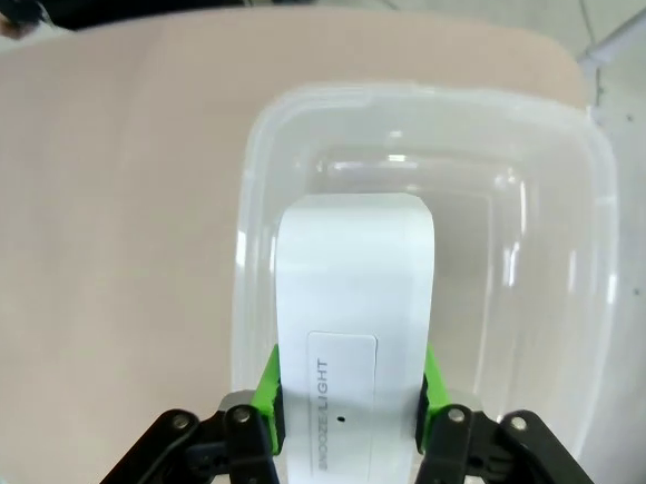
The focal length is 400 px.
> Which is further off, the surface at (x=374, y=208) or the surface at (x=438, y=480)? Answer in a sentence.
It would be the surface at (x=374, y=208).
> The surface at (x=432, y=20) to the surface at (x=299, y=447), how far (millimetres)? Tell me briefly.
318 mm
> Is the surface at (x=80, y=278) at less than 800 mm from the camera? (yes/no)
yes
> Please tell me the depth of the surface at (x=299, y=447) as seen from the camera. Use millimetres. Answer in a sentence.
It's 125 mm away.
